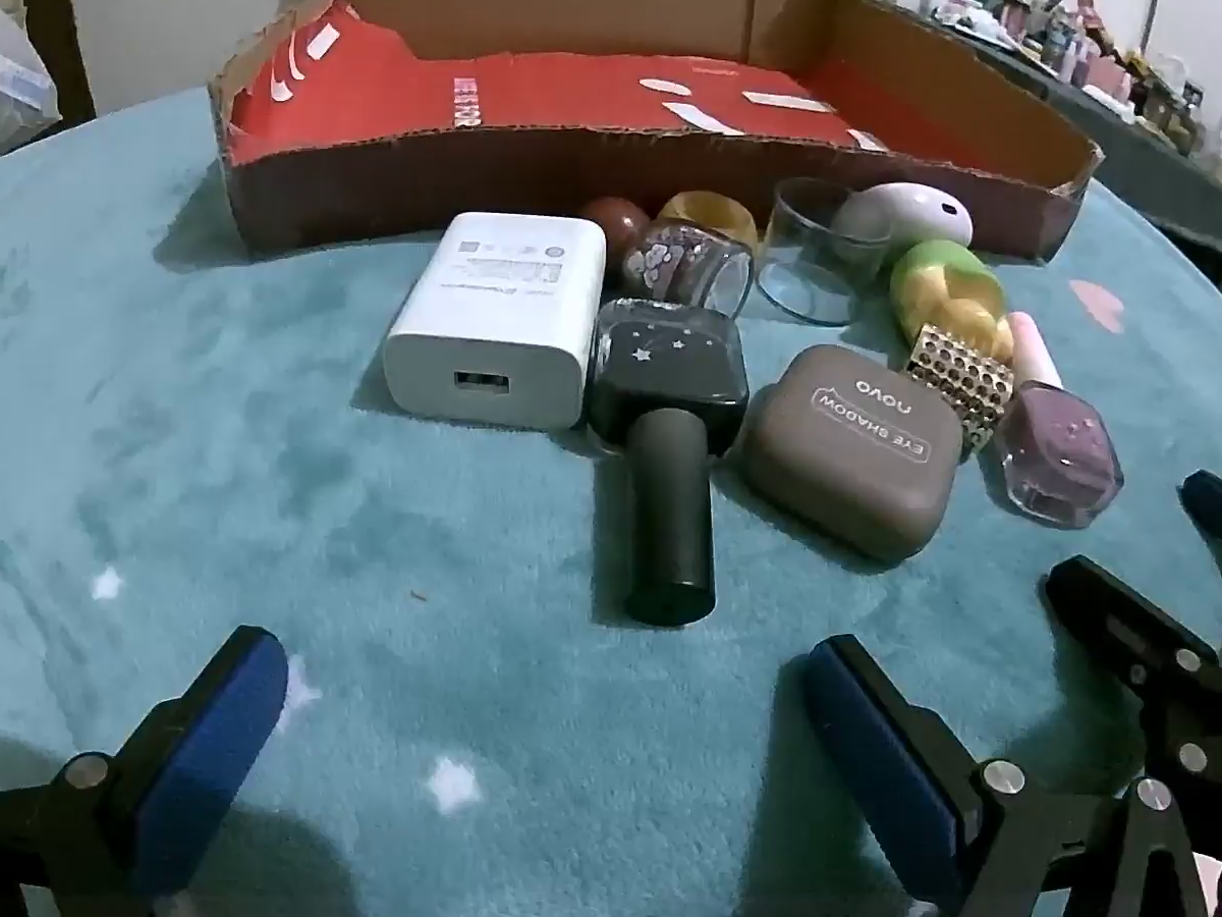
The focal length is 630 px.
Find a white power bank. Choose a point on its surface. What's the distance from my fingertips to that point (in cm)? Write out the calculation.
Where the fingertips would meet: at (541, 625), depth ≈ 13.1 cm
White power bank: at (494, 327), depth ≈ 13.2 cm
Forward = object depth − fingertip depth = 13.2 − 13.1 = 0.1 cm
Right of the fingertips ≈ -1.0 cm
Down from the fingertips ≈ -6.3 cm
Distance = √(forward² + right² + down²) = √(0.1² + (-1.0)² + (-6.3)²) = 6.4 cm
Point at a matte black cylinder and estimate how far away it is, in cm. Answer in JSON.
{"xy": [675, 590], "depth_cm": 10.6}
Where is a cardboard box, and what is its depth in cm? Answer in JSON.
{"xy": [397, 70], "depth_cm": 29.9}
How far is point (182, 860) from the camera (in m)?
0.063
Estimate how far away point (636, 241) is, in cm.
16.6
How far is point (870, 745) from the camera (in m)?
0.080
